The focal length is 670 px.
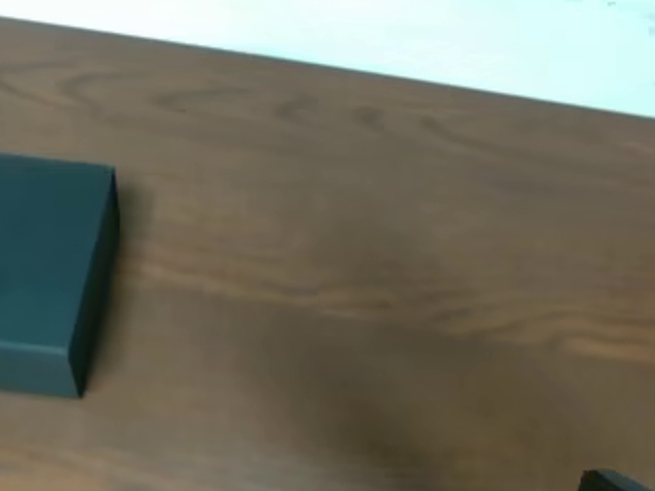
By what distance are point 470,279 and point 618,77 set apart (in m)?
0.339

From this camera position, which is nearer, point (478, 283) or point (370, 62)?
point (478, 283)

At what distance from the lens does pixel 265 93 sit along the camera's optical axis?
776 mm

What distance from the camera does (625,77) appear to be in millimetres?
822

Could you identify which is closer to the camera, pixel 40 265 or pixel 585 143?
pixel 40 265

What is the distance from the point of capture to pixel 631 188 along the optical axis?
0.782 m

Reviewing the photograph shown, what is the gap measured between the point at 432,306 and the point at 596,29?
374 millimetres

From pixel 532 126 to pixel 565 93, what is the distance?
66 mm

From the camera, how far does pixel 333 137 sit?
75.1 centimetres

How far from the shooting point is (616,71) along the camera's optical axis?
818 millimetres

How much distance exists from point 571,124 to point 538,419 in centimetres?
39.9

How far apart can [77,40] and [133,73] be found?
8.9cm

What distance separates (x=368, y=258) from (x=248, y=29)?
0.320 meters

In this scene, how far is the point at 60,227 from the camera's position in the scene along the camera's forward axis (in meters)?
0.513

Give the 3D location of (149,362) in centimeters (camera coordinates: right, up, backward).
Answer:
(-14.9, -9.8, -54.6)

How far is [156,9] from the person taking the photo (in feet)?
2.498

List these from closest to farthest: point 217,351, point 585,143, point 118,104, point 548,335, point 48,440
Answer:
1. point 48,440
2. point 217,351
3. point 548,335
4. point 118,104
5. point 585,143

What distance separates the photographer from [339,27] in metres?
0.780

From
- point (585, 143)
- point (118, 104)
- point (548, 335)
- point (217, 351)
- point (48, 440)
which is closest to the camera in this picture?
point (48, 440)

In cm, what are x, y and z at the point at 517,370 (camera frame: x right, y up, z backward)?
(16.5, -11.1, -60.9)

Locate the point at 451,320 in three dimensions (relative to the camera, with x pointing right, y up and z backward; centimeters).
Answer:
(11.1, -7.0, -62.8)

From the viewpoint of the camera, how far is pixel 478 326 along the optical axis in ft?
2.067

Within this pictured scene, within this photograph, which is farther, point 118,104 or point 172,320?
point 118,104
